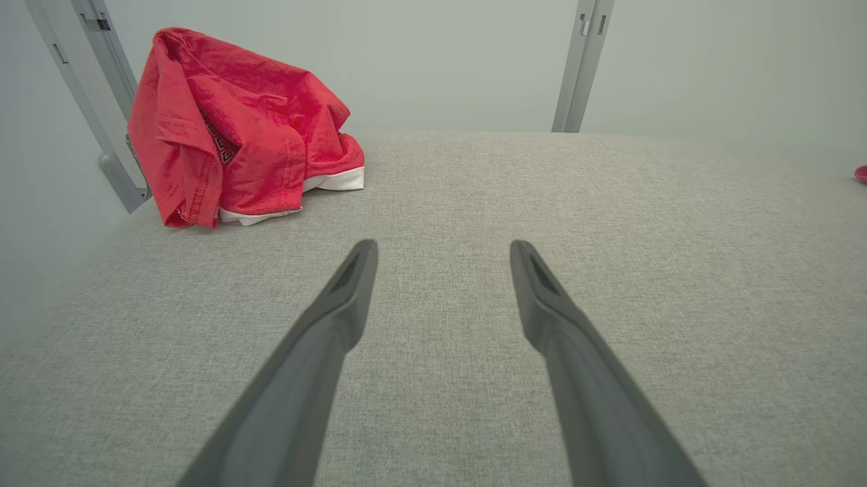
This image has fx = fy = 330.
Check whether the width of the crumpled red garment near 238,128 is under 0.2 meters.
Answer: Yes.
